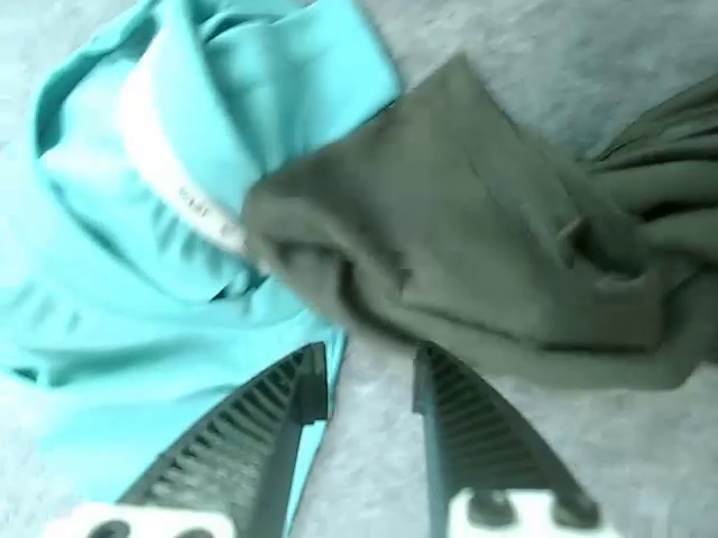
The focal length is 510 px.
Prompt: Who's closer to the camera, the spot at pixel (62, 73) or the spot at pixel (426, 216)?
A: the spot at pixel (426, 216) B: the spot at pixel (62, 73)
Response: A

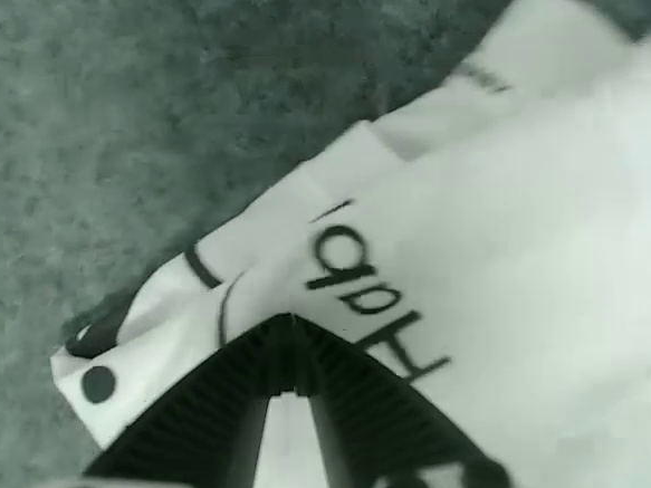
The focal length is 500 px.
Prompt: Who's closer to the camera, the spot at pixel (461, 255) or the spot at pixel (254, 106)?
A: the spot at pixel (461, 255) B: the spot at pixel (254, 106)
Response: A

